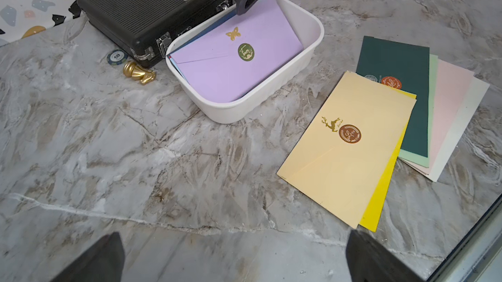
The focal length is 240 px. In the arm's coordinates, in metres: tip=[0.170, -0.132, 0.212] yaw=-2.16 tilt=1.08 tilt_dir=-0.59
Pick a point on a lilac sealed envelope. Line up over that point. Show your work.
Lilac sealed envelope: pixel (224, 67)
Where the gripper would land: (236, 273)
Error right in the picture ≈ -0.017 m
Error up in the picture ≈ 0.246 m
Picture right, in the arm's axes = (cos(yaw), sin(yaw)) = (cos(-2.16), sin(-2.16)) = (-0.556, -0.831)
Picture up, in the arm's axes = (-sin(yaw), cos(yaw)) = (0.831, -0.556)
Move = error right * picture right + error up * picture up = -0.017 * (-0.556, -0.831) + 0.246 * (0.831, -0.556) = (0.214, -0.123) m
New position = tip + move = (0.170, -0.132) + (0.214, -0.123) = (0.384, -0.255) m
Distance to move = sqrt(0.214^2 + (-0.123)^2) = 0.247 m
Lined up already (within 0.02 m)? 0.247 >= 0.02, so no
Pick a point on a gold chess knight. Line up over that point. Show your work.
Gold chess knight: pixel (139, 73)
Where the gripper would land: (236, 273)
Error right in the picture ≈ -0.165 m
Error up in the picture ≈ 0.272 m
Picture right, in the arm's axes = (cos(yaw), sin(yaw)) = (cos(-2.16), sin(-2.16)) = (-0.556, -0.831)
Picture up, in the arm's axes = (-sin(yaw), cos(yaw)) = (0.831, -0.556)
Move = error right * picture right + error up * picture up = -0.165 * (-0.556, -0.831) + 0.272 * (0.831, -0.556) = (0.318, -0.014) m
New position = tip + move = (0.170, -0.132) + (0.318, -0.014) = (0.488, -0.146) m
Distance to move = sqrt(0.318^2 + (-0.014)^2) = 0.318 m
Lined up already (within 0.02 m)? 0.318 >= 0.02, so no
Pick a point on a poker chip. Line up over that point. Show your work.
Poker chip: pixel (116, 55)
Where the gripper would land: (236, 273)
Error right in the picture ≈ -0.223 m
Error up in the picture ≈ 0.323 m
Picture right, in the arm's axes = (cos(yaw), sin(yaw)) = (cos(-2.16), sin(-2.16)) = (-0.556, -0.831)
Picture up, in the arm's axes = (-sin(yaw), cos(yaw)) = (0.831, -0.556)
Move = error right * picture right + error up * picture up = -0.223 * (-0.556, -0.831) + 0.323 * (0.831, -0.556) = (0.392, 0.006) m
New position = tip + move = (0.170, -0.132) + (0.392, 0.006) = (0.562, -0.126) m
Distance to move = sqrt(0.392^2 + 0.006^2) = 0.392 m
Lined up already (within 0.02 m)? 0.392 >= 0.02, so no
